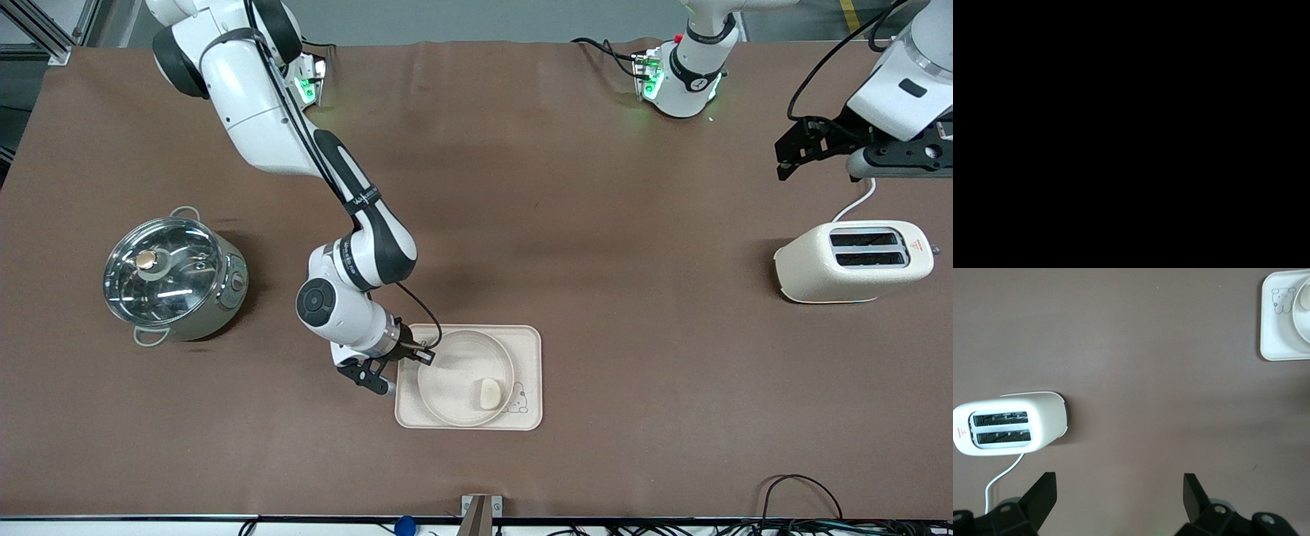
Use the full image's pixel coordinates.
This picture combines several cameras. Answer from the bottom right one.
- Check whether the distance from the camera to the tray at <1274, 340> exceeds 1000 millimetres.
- no
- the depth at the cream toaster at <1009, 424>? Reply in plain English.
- The picture puts the cream toaster at <1009, 424> at a depth of 531 millimetres.
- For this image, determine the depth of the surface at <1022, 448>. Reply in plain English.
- The camera's distance to the surface at <1022, 448> comes out to 495 millimetres.
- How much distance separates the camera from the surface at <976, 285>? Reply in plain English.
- The surface at <976, 285> has a depth from the camera of 597 millimetres.
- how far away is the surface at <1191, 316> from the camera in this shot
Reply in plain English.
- The z-distance from the camera to the surface at <1191, 316> is 579 millimetres.
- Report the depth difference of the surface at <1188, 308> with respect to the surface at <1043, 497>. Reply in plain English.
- Seen from the camera, the surface at <1188, 308> lies further off than the surface at <1043, 497> by about 446 millimetres.
